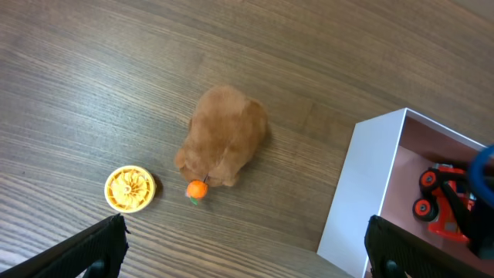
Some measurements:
Question: Is the brown plush bear left or right of the gripper, and by how much? A rough figure will do.
Answer: Left: 2 centimeters

Question: Would you need to slide right to line up with the red toy near (x=433, y=211)? Reply YES or NO.
Answer: YES

Question: By how much should the gripper move forward to bring its tips level with the brown plush bear? A rough figure will do.
Answer: About 15 centimeters

Question: How far forward is the red toy near (x=433, y=211), measured from the fingertips along where the gripper points? A rough figure will do.
Answer: About 19 centimeters

Question: Should the end effector go left or right so it's aligned with the yellow ribbed toy near (x=129, y=185)?
Answer: Left

